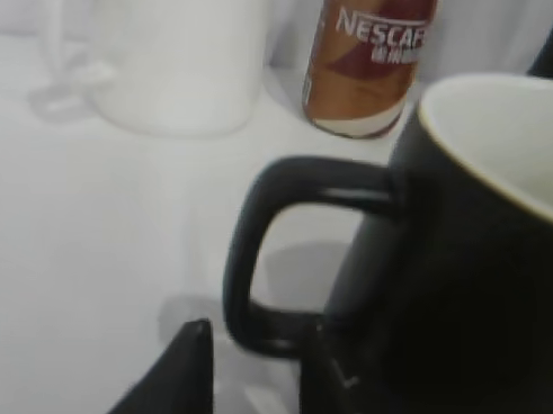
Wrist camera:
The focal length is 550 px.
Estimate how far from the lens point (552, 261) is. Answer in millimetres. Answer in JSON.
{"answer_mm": 87}
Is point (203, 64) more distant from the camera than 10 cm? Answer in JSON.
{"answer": true}
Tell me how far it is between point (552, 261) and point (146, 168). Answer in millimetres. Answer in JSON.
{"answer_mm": 181}
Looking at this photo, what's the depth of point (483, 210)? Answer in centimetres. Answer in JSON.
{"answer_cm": 9.3}
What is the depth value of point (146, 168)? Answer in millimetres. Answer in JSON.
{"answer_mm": 237}
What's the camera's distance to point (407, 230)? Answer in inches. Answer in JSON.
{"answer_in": 4.3}
